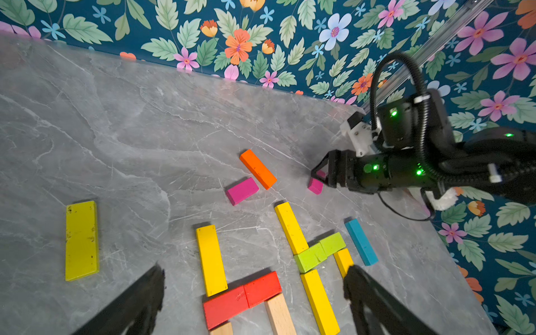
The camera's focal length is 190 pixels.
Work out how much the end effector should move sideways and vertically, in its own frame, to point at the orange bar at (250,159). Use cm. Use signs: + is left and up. (1.9, -7.9)
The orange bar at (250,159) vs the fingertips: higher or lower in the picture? higher
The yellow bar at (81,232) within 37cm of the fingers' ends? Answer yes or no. yes
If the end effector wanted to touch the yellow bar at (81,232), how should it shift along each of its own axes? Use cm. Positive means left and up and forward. (22.8, -8.9, 11.8)
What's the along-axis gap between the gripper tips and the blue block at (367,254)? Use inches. 8.5
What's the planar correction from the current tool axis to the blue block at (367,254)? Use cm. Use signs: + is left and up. (-23.2, -24.6)
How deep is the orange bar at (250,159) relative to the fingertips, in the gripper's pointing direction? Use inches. 12.0
